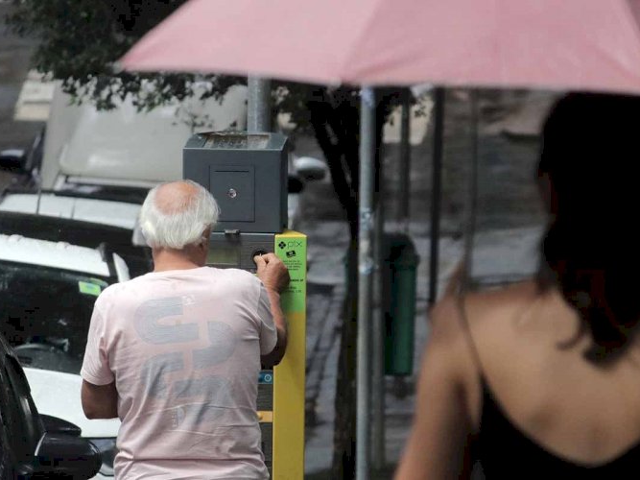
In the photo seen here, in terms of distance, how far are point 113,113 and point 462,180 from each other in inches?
571

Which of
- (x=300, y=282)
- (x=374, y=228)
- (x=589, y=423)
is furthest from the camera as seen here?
(x=374, y=228)

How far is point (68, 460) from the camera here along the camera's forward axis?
9300 mm

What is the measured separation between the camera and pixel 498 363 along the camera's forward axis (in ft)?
16.3

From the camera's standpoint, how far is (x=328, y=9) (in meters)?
5.46

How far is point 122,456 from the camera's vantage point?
7.72 meters

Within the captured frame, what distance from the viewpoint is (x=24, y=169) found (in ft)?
74.9

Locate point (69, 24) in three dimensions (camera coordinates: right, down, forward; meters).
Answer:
(-1.34, -1.15, 15.85)

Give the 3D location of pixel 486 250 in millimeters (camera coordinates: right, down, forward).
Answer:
(1638, 99, 29103)

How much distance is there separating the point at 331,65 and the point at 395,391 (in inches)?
615

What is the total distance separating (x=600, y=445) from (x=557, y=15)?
2.59 feet

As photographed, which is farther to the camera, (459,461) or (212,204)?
(212,204)

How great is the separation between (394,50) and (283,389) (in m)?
5.42

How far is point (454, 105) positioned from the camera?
122 feet

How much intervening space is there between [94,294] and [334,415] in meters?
4.82

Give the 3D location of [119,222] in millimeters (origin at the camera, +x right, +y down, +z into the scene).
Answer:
(-1271, -113, 18818)

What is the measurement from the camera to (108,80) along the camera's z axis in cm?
1672

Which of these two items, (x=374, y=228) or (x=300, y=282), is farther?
(x=374, y=228)

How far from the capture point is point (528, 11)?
5.16 metres

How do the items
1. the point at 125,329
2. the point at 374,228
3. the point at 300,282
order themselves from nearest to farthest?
1. the point at 125,329
2. the point at 300,282
3. the point at 374,228

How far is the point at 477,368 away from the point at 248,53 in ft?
2.74

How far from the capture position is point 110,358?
7.62 m
